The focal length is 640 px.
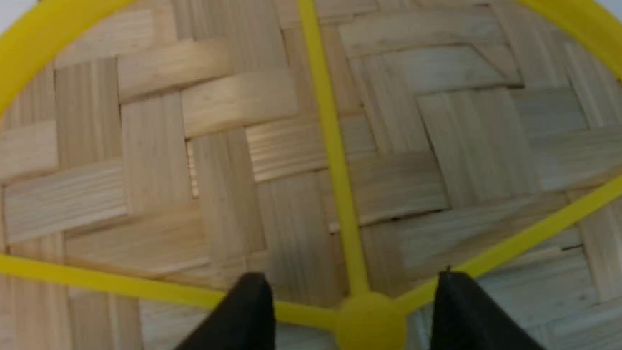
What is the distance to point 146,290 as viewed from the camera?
0.142m

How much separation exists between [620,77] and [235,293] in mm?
124

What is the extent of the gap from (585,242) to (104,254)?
0.111m

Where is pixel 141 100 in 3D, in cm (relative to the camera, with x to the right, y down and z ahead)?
(-4.0, -1.8, 15.6)

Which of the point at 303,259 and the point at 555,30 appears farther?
the point at 555,30

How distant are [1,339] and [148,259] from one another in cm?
3.6

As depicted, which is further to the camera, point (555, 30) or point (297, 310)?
point (555, 30)

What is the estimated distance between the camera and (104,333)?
141mm

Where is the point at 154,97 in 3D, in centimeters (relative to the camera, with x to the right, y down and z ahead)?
(-3.7, -1.9, 15.6)

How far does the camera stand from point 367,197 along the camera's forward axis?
0.476 ft

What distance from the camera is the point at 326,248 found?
0.142 meters

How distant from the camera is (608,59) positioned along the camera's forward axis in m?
0.172

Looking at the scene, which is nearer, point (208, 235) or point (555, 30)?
point (208, 235)

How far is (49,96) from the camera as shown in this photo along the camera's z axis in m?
0.160

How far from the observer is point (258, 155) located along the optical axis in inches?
5.85

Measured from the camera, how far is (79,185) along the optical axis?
0.496 feet

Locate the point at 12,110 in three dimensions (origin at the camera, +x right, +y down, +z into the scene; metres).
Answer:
(-0.072, -0.016, 0.160)

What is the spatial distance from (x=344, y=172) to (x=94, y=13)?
7.8 centimetres

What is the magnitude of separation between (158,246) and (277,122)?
3.9cm

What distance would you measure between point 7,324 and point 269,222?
0.199 feet

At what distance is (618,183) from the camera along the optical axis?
0.522 ft
